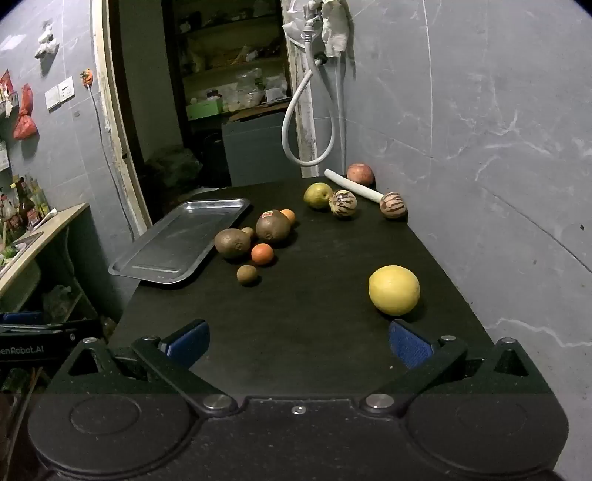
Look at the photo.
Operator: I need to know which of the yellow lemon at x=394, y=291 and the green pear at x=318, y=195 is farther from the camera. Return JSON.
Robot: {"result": "green pear"}
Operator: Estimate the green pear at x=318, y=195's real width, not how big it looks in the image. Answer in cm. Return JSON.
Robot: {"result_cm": 5}
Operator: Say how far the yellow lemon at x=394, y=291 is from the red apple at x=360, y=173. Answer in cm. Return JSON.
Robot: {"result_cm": 41}
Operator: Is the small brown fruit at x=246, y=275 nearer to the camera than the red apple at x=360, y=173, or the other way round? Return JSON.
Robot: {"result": "small brown fruit"}
